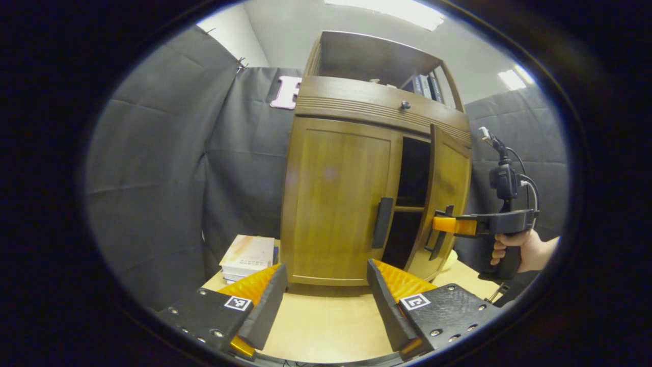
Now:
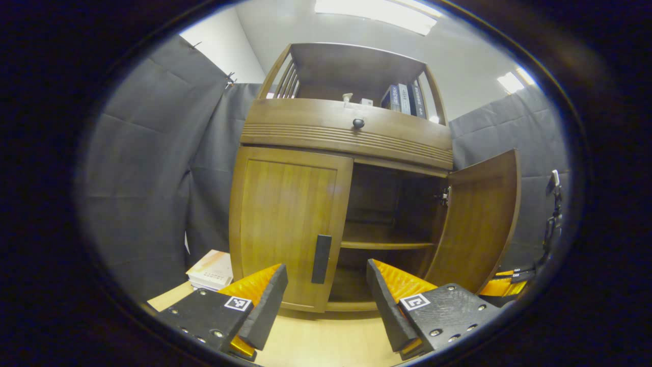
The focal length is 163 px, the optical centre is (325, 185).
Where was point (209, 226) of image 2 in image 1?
[229, 210]
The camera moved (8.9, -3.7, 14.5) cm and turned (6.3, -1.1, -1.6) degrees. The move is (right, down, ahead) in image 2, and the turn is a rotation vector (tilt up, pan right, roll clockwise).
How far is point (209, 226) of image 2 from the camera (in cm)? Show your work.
Same point in image 1: (229, 210)
Lens distortion: too large to triangulate
Estimated depth ≈ 81.7 cm
